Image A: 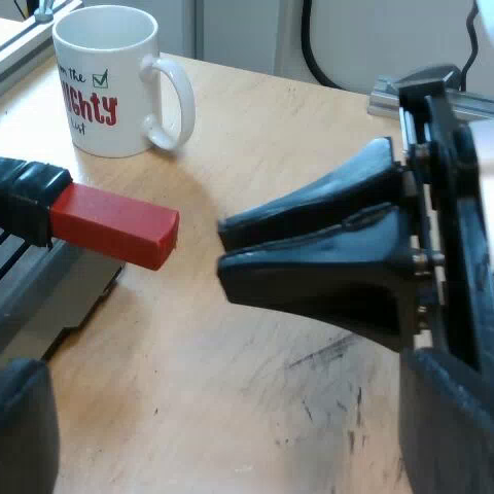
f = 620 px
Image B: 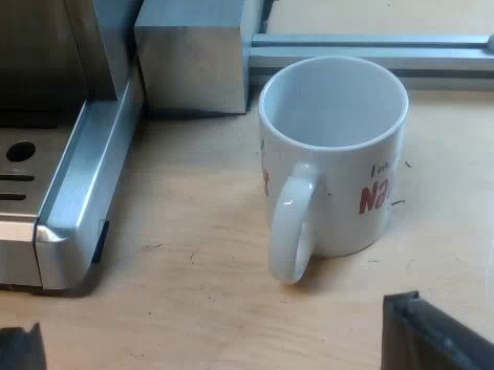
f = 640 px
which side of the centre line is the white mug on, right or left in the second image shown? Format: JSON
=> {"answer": "right"}
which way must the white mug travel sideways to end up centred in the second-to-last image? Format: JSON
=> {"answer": "right"}
